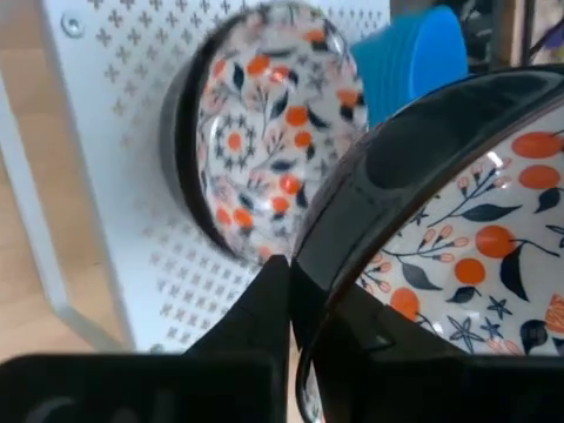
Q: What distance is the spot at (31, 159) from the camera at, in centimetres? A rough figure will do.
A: About 29 cm.
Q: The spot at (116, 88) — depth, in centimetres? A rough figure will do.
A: The camera is 18 cm from the spot at (116, 88).
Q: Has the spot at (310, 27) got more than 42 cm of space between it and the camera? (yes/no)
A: no
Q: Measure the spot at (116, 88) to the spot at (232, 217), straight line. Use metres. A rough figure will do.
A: Around 0.09 m, point to point.
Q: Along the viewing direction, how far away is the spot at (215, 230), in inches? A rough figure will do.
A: It's about 6 in away.
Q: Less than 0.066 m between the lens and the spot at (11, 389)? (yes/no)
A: yes
